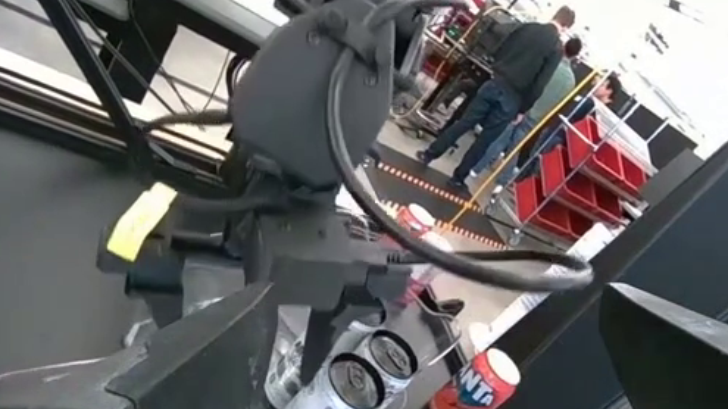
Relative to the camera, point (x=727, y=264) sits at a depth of 1.33m.
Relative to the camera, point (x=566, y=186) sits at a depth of 4.14m.
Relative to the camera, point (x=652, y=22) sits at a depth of 3.91m.
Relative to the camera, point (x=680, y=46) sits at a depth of 3.76m.
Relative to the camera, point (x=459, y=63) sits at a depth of 3.96m.
